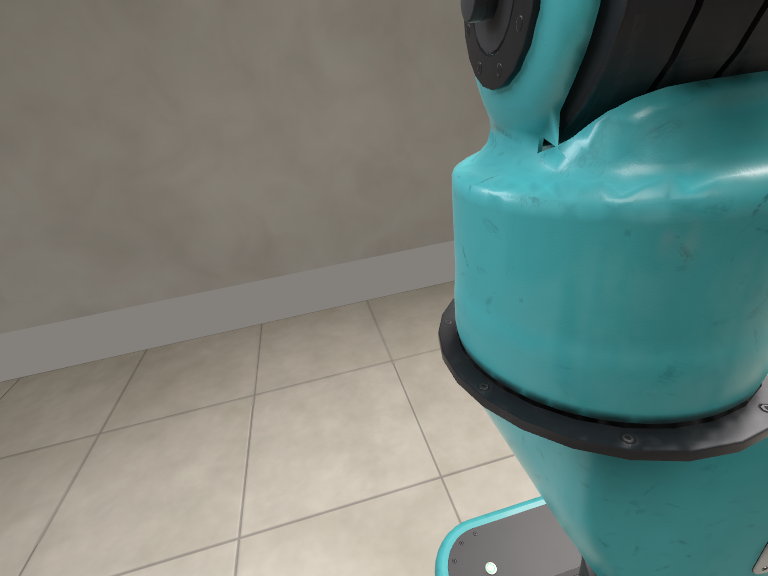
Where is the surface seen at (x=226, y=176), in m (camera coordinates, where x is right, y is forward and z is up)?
(-0.961, 2.342, 0.680)

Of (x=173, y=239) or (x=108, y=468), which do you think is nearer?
(x=108, y=468)

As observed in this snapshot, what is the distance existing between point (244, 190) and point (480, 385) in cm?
248.1

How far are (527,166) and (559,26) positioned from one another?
0.049 metres

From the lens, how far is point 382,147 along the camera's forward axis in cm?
248.1

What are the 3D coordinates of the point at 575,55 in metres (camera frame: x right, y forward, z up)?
(0.059, 0.119, 0.072)

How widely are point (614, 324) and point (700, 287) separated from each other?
28mm

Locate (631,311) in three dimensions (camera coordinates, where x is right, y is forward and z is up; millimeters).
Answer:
(88, 136, -8)

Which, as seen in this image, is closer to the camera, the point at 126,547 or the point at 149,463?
the point at 126,547

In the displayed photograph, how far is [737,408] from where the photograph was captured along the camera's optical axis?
162mm

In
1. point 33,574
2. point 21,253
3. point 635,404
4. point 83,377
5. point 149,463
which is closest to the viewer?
point 635,404

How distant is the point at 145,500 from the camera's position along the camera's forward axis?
3.995ft

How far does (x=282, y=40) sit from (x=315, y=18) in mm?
217

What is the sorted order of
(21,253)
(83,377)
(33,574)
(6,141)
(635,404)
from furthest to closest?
(21,253) > (6,141) > (83,377) > (33,574) > (635,404)

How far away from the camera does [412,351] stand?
5.685 feet

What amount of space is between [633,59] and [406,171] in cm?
257.1

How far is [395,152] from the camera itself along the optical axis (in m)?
2.513

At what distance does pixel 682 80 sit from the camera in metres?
0.125

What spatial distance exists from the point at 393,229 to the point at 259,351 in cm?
130.9

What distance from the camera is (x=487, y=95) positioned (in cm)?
17.1

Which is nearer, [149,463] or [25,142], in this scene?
[149,463]

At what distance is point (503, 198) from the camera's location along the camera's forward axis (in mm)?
148

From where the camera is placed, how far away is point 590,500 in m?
0.233
